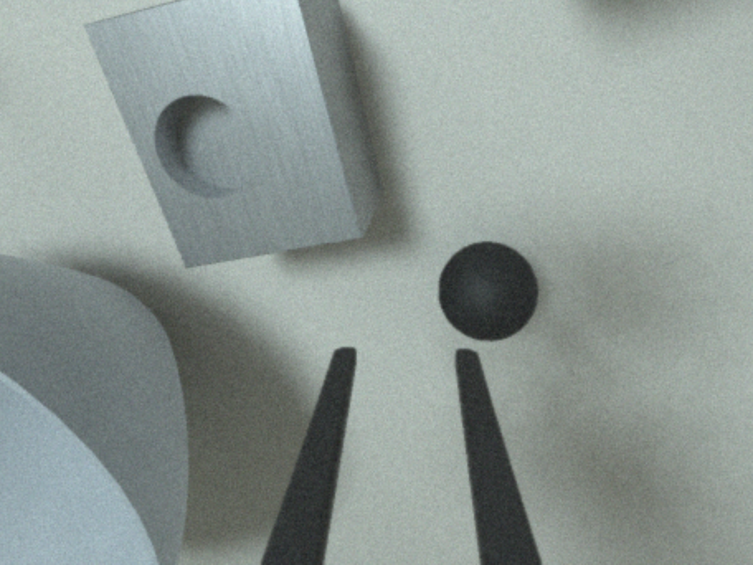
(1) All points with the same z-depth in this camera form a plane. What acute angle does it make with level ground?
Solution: ~28°
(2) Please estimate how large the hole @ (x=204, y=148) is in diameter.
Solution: ~3 cm
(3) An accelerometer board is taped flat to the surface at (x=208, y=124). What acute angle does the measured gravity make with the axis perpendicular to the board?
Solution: ~0°
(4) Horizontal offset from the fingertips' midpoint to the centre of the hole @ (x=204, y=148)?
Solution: ~7 cm
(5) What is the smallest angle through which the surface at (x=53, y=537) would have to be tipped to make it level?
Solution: ~61°
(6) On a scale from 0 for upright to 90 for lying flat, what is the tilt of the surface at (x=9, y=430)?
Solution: ~35°
